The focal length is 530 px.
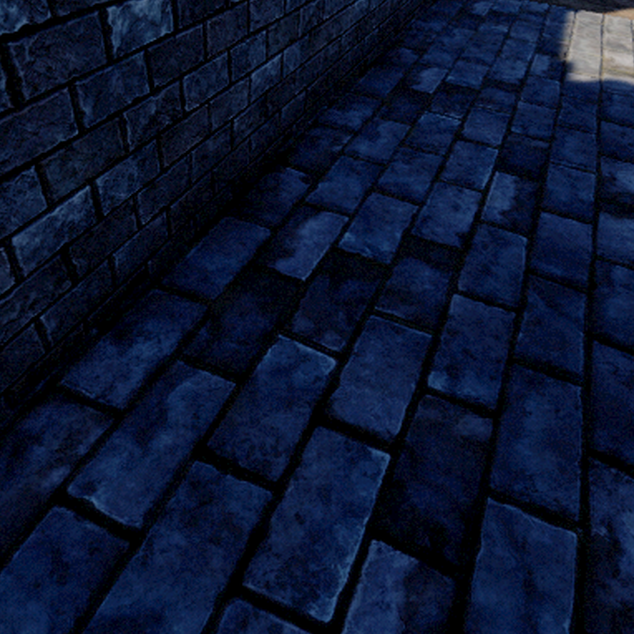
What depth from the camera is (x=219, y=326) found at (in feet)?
6.38

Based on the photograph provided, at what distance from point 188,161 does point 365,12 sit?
210 cm

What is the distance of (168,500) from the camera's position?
4.82 ft

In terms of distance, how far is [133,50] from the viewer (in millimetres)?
1515

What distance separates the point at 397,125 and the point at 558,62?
2.03 m

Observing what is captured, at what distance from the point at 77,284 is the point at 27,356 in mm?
258

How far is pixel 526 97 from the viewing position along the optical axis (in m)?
3.59

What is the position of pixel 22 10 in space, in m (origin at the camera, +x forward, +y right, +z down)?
(1.14, -0.67, -0.70)

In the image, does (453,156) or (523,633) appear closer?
(523,633)

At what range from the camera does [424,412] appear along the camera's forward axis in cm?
176

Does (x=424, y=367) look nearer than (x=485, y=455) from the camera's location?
No

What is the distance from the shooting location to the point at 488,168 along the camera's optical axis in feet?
9.34

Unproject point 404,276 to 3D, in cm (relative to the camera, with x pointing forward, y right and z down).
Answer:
(221, 36, -18)

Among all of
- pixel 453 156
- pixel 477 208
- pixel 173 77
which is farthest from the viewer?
pixel 453 156

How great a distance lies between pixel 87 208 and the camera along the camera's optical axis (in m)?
1.59

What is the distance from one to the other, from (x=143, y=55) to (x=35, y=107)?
1.43 ft

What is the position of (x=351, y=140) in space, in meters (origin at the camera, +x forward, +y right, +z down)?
(2.99, 0.20, -1.03)

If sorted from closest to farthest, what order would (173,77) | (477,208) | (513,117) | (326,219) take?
(173,77) → (326,219) → (477,208) → (513,117)

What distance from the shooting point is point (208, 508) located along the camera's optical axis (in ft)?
4.81

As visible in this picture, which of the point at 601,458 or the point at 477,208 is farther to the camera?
the point at 477,208

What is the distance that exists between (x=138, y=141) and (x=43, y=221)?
0.43 m

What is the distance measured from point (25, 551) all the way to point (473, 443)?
1.27m

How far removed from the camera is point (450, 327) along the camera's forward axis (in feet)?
6.60
